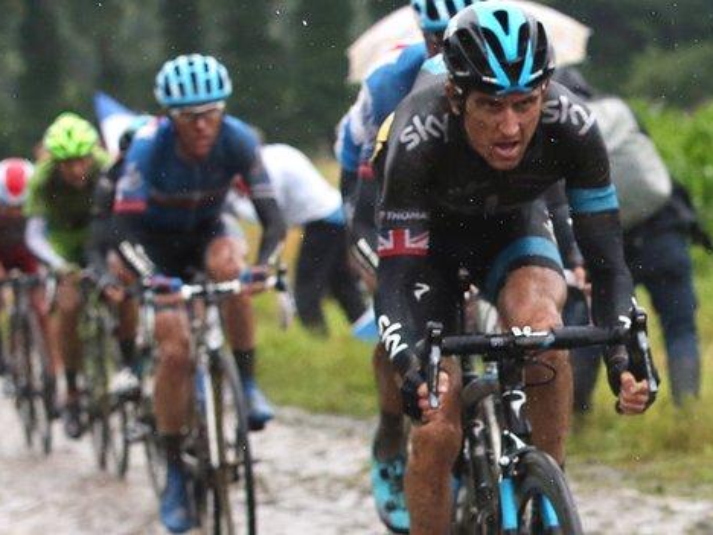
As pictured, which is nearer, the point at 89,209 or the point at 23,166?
the point at 89,209

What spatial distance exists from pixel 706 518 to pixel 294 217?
18.3 feet

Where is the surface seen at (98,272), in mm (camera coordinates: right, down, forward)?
(-1298, 23, 8258)

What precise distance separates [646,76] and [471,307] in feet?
141

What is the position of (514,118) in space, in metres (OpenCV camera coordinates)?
(0.42, -0.40, 4.39)

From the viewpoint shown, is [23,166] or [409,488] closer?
[409,488]

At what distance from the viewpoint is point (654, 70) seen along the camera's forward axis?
48491mm

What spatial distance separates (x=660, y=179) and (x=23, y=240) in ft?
18.6

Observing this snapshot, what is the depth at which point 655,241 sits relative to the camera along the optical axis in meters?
8.45

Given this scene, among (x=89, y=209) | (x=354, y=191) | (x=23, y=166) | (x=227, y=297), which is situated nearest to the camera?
(x=354, y=191)

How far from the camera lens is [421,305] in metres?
4.90

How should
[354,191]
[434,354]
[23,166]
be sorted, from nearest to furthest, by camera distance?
[434,354], [354,191], [23,166]

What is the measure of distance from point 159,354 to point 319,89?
146ft

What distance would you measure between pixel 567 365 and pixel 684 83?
1764 inches

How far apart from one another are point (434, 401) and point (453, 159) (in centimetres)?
75

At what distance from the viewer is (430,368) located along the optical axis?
423cm

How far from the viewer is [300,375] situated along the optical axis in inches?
485

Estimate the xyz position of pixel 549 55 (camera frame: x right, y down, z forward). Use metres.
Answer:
(0.51, -0.56, 4.41)

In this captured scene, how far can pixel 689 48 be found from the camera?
49.8 m

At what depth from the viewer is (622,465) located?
26.2 feet

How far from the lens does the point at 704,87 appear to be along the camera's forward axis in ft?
161

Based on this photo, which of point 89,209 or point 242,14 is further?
point 242,14

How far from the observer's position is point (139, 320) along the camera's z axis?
879cm
